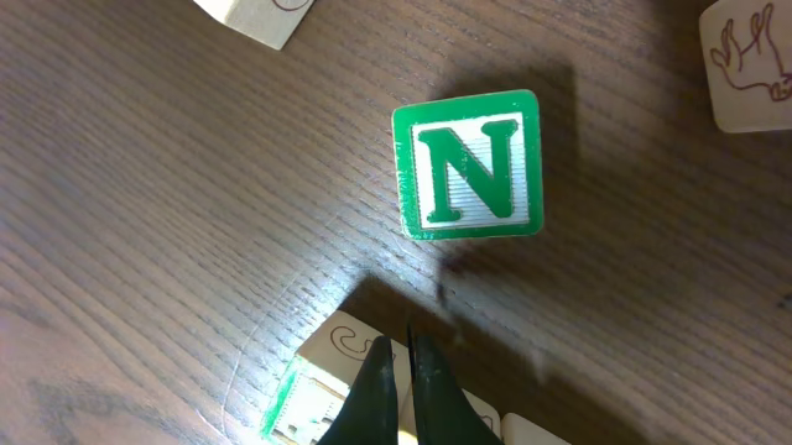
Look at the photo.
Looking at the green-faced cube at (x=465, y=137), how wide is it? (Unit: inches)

It's about 1.1in across.

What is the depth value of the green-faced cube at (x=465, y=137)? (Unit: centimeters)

Roughly 8.1cm.

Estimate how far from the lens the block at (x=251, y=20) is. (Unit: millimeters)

Depth: 97mm.

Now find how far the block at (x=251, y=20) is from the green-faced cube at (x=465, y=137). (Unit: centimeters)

Roughly 6.1cm in a straight line.

